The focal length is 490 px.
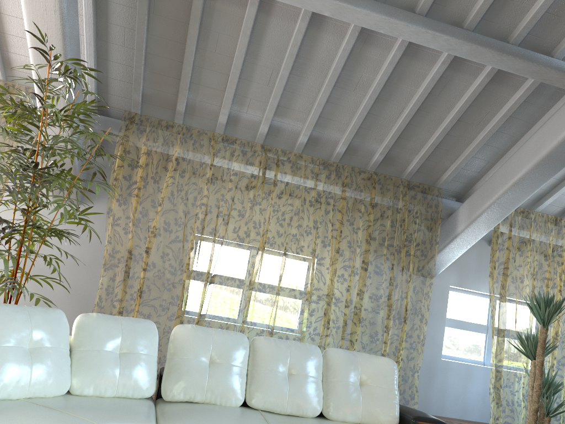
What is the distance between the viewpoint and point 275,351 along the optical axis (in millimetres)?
2972

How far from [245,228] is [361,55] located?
271 inches

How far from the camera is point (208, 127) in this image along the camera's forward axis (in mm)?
5114

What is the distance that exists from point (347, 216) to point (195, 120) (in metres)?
6.57

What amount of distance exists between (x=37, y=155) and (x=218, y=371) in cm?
196

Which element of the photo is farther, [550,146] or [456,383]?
[456,383]

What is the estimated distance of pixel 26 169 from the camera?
11.0 ft

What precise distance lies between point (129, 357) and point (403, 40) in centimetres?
321

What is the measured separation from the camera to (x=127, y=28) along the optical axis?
4205 mm

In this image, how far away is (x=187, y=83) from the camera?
4567 millimetres

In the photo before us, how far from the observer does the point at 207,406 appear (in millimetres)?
2688

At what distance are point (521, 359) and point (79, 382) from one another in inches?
411

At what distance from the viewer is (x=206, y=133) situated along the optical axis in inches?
440

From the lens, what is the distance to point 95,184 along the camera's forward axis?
5472mm

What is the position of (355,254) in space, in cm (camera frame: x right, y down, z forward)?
(155, 90, 1039)

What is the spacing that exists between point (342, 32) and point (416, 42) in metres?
0.63

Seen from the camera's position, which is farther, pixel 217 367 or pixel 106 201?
pixel 106 201

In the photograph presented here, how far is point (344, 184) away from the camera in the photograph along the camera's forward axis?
607 inches

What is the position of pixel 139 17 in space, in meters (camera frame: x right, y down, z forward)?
(-1.18, -1.60, 4.05)

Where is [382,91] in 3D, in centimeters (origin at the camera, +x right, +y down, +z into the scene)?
(94, -113, 460)

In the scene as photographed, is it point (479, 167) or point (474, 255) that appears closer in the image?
point (479, 167)

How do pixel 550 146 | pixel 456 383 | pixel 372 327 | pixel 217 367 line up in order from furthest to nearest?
pixel 372 327, pixel 456 383, pixel 550 146, pixel 217 367

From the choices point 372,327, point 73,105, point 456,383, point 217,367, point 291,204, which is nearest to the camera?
point 217,367
